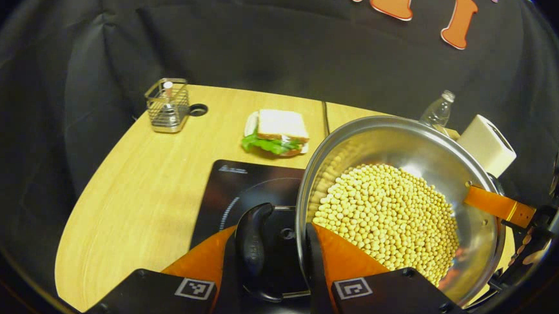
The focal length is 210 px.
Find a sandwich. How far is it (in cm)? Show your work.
Pixel: (274, 126)
Edges: (244, 130), (308, 135)
Span in the image = sqrt((308 - 244)**2 + (135 - 130)**2) = 64 px
Actual span ~ 14.1 cm
Distance from the camera = focal length * actual span / span in the image = 210 * 14.1 / 64 = 46.3 cm
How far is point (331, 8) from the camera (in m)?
0.452
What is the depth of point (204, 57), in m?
0.594
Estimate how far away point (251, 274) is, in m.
0.094
